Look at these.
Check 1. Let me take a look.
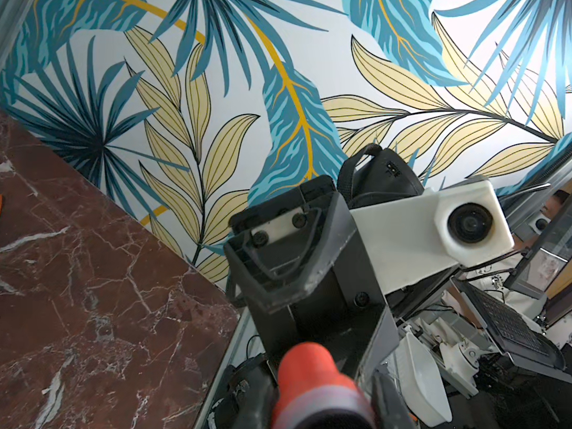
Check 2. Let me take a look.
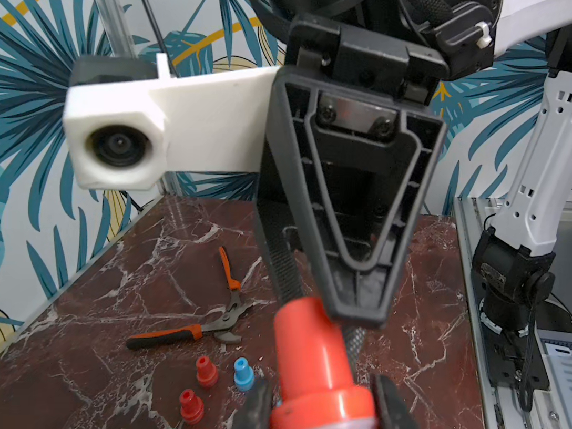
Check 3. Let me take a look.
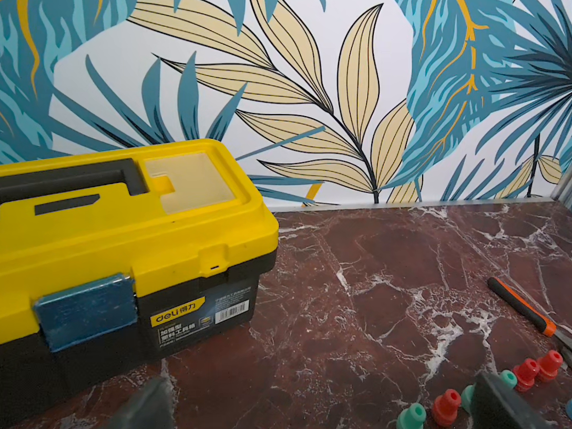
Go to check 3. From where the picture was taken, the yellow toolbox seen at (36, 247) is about twelve inches away.
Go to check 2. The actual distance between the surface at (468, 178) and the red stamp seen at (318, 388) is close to thirty inches.
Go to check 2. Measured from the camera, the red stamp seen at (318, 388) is three inches away.
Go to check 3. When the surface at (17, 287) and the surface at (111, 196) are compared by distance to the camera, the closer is the surface at (17, 287).
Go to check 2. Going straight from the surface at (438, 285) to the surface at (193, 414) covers sixteen inches.
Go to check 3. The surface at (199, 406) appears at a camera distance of sixteen inches.
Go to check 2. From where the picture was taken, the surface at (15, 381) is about twenty-two inches away.
